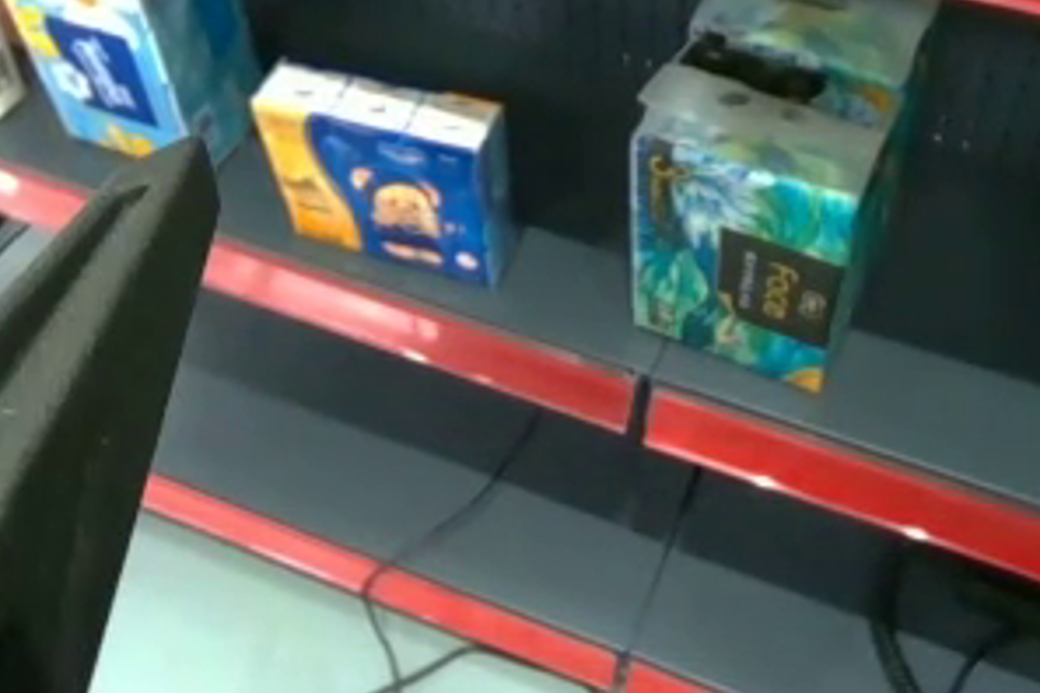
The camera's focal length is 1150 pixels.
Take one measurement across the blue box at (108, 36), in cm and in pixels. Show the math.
Real size ≈ 15.0 cm
Endpoints: (33, 58), (238, 0)
Size in pixels = √((238 − 33)² + (58 − 0)²) = 213 px
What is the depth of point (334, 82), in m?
0.721
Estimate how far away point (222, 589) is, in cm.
118.0
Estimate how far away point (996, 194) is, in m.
0.840
